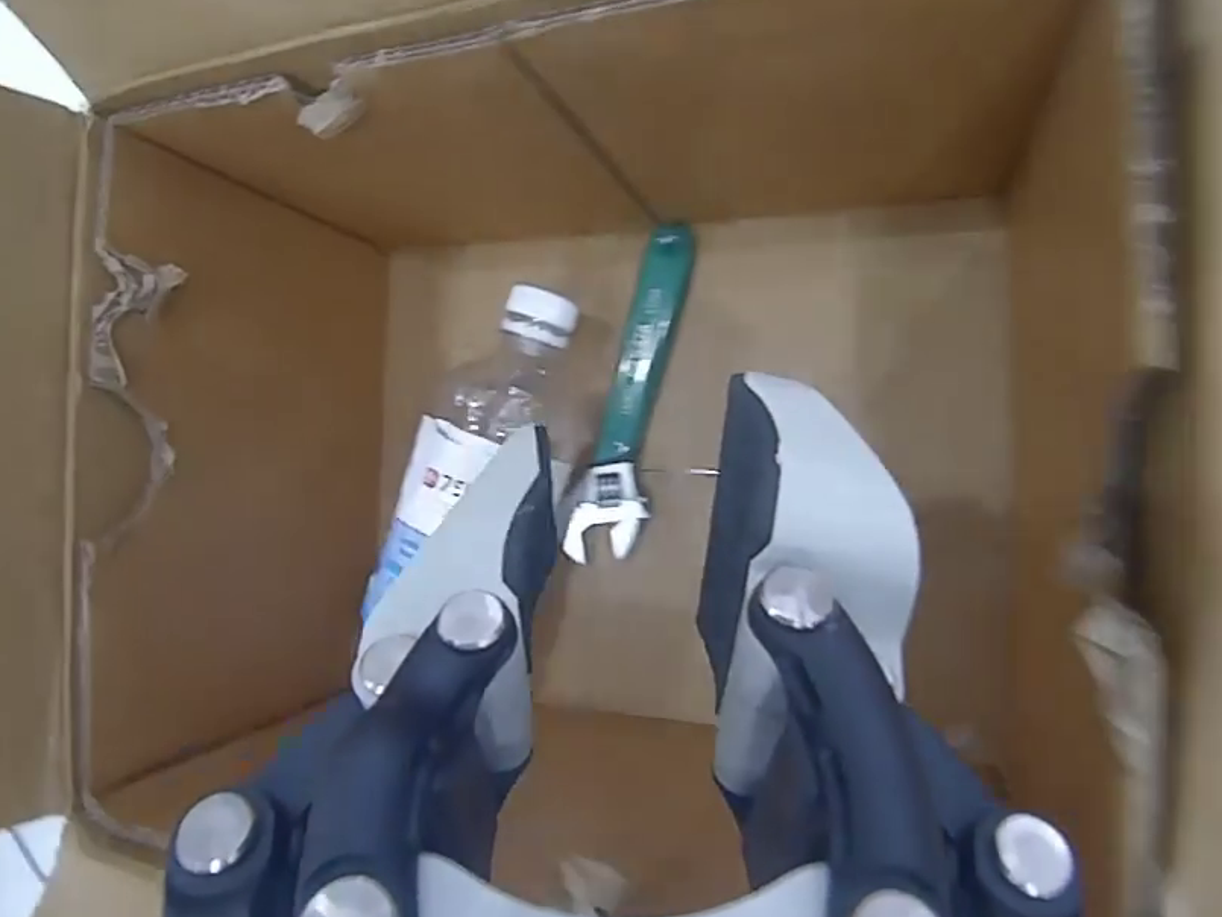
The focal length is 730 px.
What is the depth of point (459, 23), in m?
0.187
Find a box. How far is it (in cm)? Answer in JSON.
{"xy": [1209, 266], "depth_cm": 13.1}
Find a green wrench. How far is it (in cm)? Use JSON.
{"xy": [609, 500], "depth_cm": 32.2}
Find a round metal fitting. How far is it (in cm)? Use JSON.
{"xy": [211, 838], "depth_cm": 6.6}
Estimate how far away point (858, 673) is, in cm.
7.8
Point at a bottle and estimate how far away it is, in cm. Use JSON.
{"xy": [541, 321], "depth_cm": 30.3}
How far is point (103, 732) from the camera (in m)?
0.238
